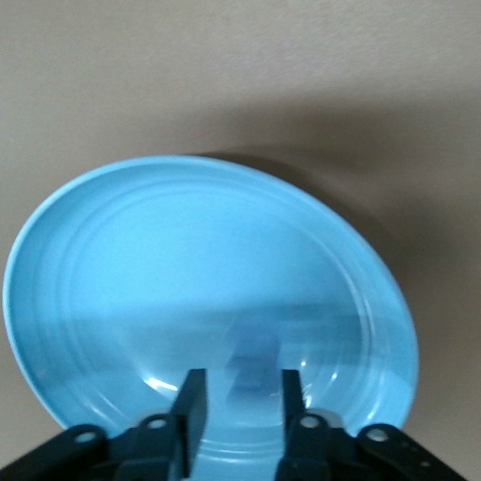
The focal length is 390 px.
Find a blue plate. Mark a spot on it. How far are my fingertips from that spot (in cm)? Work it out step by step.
Where the fingertips would meet: pixel (242, 391), depth ≈ 16.4 cm
Blue plate: pixel (93, 261), depth ≈ 18.8 cm
Ahead = object depth − fingertip depth = 18.8 − 16.4 = 2.4 cm
Right of the fingertips ≈ -7.4 cm
Down from the fingertips ≈ -5.4 cm
Distance = √(ahead² + right² + down²) = √(2.4² + (-7.4)² + (-5.4)²) = 9.5 cm
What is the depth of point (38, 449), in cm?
10.4
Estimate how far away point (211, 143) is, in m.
0.169
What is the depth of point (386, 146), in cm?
15.9
